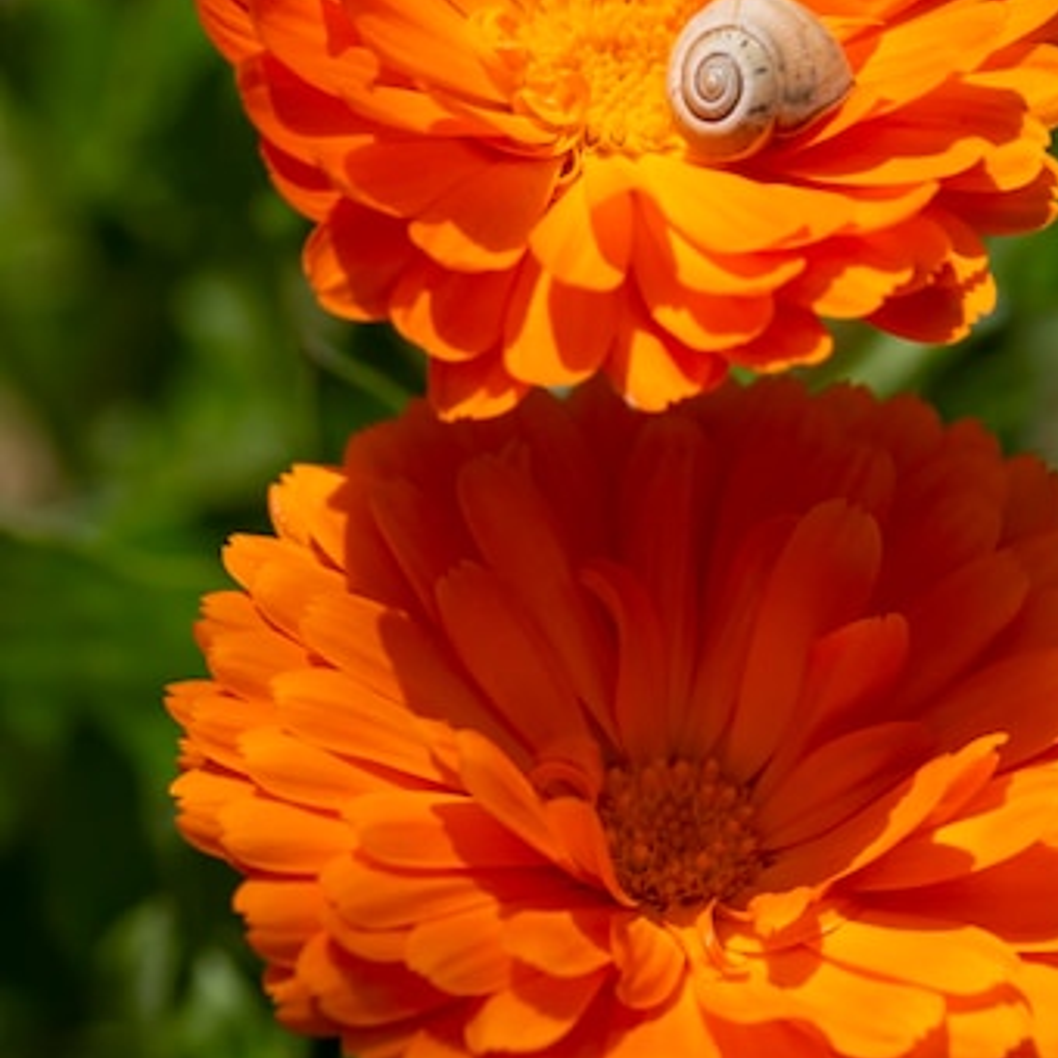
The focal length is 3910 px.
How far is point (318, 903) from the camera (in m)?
0.213
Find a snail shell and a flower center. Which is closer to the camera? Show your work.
Snail shell: pixel (751, 73), depth: about 21.3 cm
Flower center: pixel (589, 70), depth: about 23.6 cm
Compare the depths: 21.3 < 23.6
Closer: snail shell
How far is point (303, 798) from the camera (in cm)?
21.4
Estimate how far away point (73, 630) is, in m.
0.286
